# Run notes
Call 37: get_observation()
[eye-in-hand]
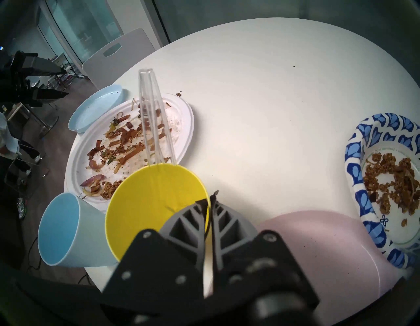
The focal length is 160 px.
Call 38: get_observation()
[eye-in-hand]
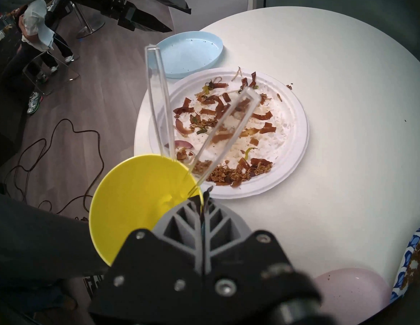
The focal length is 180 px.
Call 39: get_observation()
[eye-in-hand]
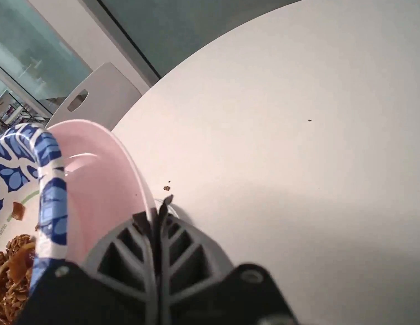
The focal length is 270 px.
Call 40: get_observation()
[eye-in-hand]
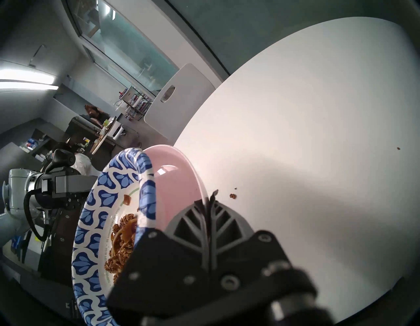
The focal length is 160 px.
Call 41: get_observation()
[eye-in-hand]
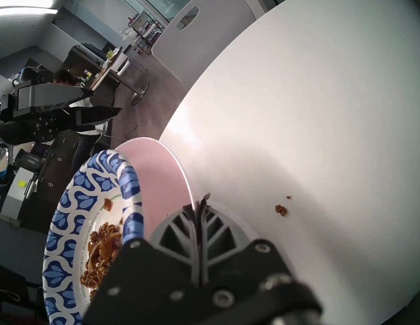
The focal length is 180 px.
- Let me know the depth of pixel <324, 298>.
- It's roughly 12.5 centimeters from the lens.
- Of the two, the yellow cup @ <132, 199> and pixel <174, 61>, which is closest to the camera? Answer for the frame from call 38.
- The yellow cup @ <132, 199> is closest.
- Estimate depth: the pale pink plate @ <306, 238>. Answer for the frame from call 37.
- It's roughly 14.0 centimeters from the lens.
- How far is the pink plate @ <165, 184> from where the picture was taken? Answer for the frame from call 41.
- 15.6 centimeters from the camera.
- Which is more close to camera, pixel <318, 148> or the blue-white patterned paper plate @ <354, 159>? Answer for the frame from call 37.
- Going with the blue-white patterned paper plate @ <354, 159>.
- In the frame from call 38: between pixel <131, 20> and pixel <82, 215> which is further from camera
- Pixel <82, 215>.
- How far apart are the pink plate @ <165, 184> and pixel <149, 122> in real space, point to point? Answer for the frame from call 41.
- My estimate is 255.0 centimeters.
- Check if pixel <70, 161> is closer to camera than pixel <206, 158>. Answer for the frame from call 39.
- yep
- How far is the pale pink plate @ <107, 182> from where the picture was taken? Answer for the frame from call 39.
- It's about 15.0 centimeters away.
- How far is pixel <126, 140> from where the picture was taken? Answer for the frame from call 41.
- The depth is 275.8 centimeters.
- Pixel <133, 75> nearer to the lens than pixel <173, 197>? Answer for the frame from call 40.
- nope
